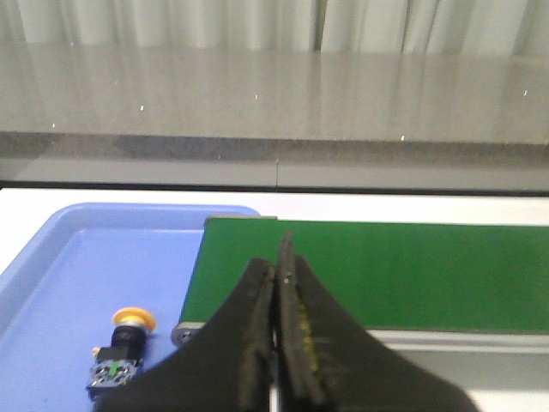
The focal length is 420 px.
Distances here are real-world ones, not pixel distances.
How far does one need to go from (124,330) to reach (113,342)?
1.3 centimetres

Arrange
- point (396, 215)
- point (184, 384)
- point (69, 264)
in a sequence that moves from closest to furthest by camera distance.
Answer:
point (184, 384)
point (69, 264)
point (396, 215)

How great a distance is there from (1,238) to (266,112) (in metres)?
0.408

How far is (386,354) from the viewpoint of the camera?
69 millimetres

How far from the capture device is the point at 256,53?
106.7cm

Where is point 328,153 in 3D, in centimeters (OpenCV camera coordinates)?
(7.7, -4.9, 60.8)

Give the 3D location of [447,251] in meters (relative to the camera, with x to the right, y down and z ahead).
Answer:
(0.168, 0.064, 0.414)

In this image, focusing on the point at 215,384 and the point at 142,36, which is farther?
the point at 142,36

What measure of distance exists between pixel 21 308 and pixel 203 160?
0.958ft

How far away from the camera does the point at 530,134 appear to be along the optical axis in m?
0.601

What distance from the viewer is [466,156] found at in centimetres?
60.0

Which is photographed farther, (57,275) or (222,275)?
(57,275)

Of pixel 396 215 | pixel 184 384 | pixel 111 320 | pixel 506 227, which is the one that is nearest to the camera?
pixel 184 384

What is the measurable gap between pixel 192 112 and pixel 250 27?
462 mm

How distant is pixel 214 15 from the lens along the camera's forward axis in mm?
1039

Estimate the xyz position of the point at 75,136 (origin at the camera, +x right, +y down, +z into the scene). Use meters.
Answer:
(-0.284, -0.071, 0.601)

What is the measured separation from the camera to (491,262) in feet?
1.313

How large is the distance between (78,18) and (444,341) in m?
1.084

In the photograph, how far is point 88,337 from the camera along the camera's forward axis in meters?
0.402

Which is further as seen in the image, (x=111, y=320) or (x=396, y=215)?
(x=396, y=215)

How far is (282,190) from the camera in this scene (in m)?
0.648

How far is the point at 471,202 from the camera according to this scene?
614 mm
